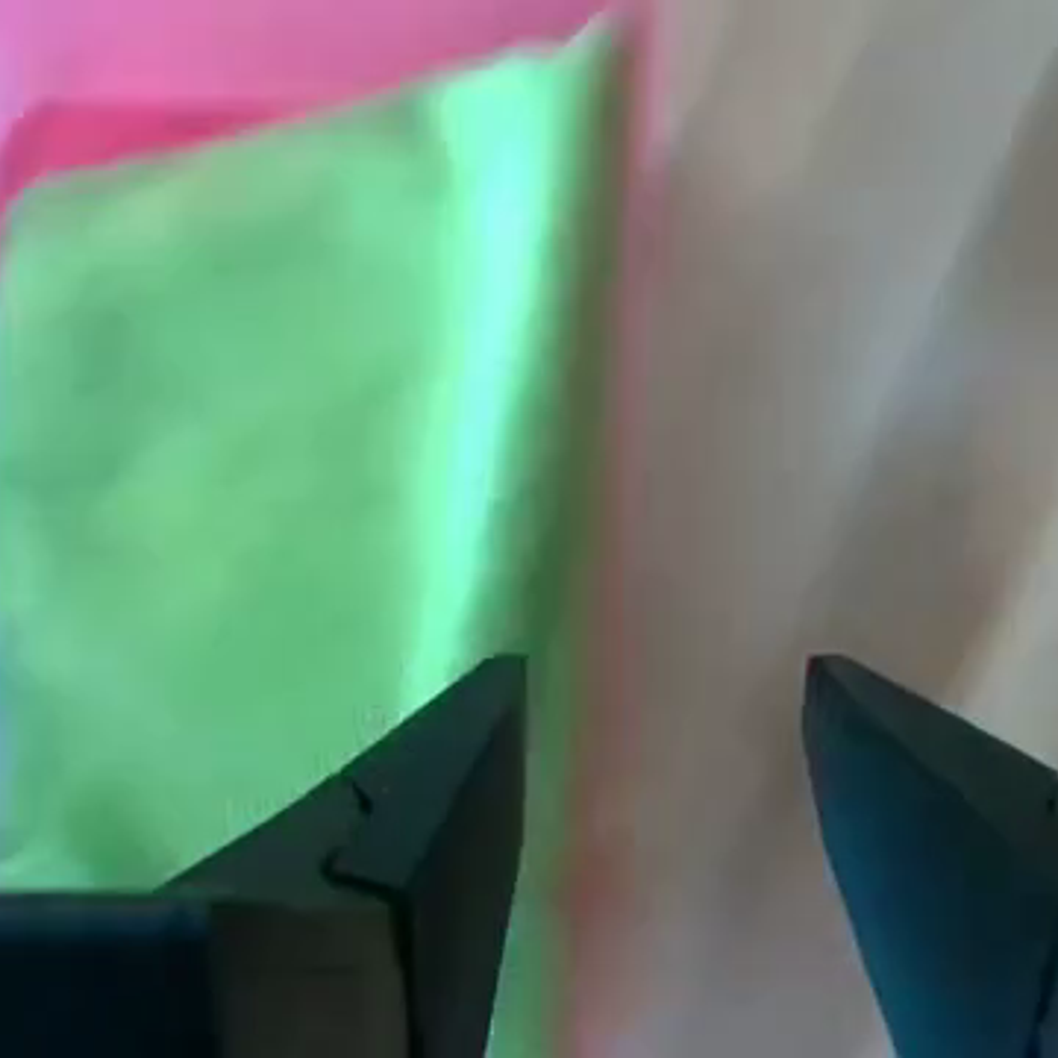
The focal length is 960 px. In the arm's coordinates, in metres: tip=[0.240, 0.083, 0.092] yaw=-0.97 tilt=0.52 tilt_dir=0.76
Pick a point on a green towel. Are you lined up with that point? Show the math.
Green towel: pixel (298, 357)
Spot straight below the gripper: (686, 698)
Offset right in the picture ≈ -0.080 m
Offset up in the picture ≈ 0.071 m
Picture right, in the arm's axes = (cos(yaw), sin(yaw)) = (cos(-0.97), sin(-0.97)) = (0.565, -0.825)
Picture up, in the arm's axes = (-sin(yaw), cos(yaw)) = (0.825, 0.565)
Move = offset right × picture right + offset up × picture up = -0.080 × (0.565, -0.825) + 0.071 × (0.825, 0.565) = (0.013, 0.106) m
New position = tip + move = (0.240, 0.083) + (0.013, 0.106) = (0.253, 0.189) m
Distance to move = √(0.013² + 0.106²) = 0.107 m
Lined up (within 0.02 m)? 0.107 ≥ 0.02, so no
